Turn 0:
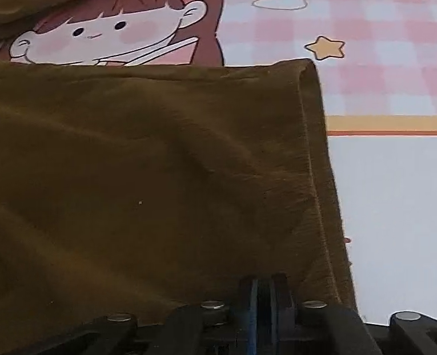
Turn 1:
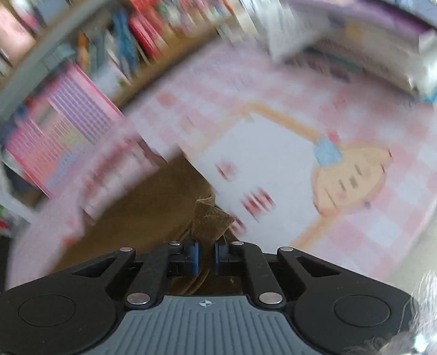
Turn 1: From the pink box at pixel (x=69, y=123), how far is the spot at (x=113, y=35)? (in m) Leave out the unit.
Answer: 0.268
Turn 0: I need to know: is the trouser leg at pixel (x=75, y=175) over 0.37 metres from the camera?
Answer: no
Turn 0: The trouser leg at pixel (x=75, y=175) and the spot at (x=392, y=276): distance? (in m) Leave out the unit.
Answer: 0.145
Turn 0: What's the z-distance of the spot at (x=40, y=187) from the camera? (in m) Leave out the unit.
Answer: 0.187
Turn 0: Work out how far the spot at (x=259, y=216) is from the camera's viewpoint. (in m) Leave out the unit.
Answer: 0.163
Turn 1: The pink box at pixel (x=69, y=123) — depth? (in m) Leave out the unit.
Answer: 0.473
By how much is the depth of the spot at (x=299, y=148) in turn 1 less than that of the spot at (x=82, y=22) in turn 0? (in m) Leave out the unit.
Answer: 0.074
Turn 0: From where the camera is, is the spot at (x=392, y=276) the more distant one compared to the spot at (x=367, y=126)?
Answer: no
